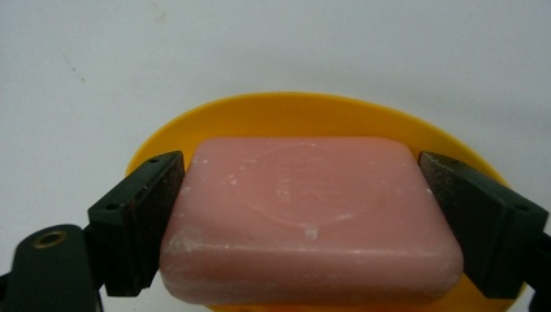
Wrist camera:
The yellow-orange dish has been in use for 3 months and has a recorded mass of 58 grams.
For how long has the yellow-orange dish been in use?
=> The yellow-orange dish has been in use for 3 months.
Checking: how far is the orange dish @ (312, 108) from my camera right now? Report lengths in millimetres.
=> approximately 95 millimeters
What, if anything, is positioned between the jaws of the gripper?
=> A pink bar of soap is positioned between the jaws of the gripper.
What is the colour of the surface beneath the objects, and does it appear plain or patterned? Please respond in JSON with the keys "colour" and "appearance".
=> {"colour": "white", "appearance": "plain"}
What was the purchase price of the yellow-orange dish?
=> The purchase price of the dish cannot be determined from the photo.
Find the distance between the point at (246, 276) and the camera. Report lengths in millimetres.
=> approximately 65 millimeters
